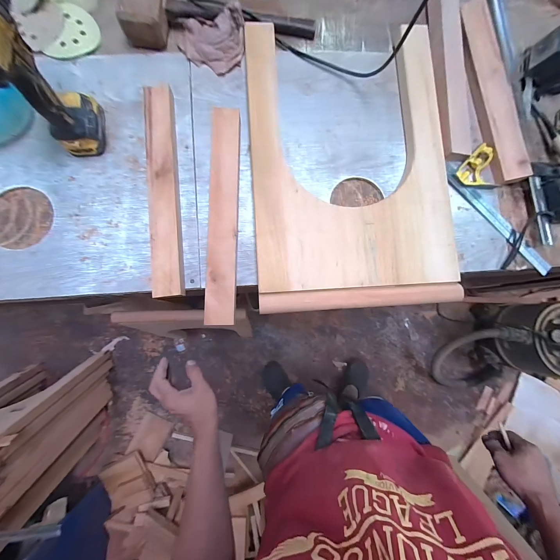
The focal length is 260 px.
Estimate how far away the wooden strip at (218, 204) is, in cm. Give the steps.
Edge pixels: (227, 108), (218, 326)
True size: about 39.7 cm
Apparent size = sqrt((227 - 218)^2 + (326 - 108)^2) = 218 px
Depth = focal length * true size / apparent size = 260 * 39.7 / 218 = 47.3 cm
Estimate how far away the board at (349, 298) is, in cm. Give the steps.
Edge pixels: (259, 304), (464, 291)
True size: about 37.1 cm
Apparent size = sqrt((464 - 259)^2 + (304 - 291)^2) = 205 px
Depth = focal length * true size / apparent size = 260 * 37.1 / 205 = 47.1 cm
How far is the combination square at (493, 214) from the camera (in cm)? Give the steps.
Edge pixels: (447, 171), (547, 273)
True size: about 29.3 cm
Apparent size = sqrt((547 - 447)^2 + (273 - 171)^2) = 143 px
Depth = focal length * true size / apparent size = 260 * 29.3 / 143 = 53.3 cm
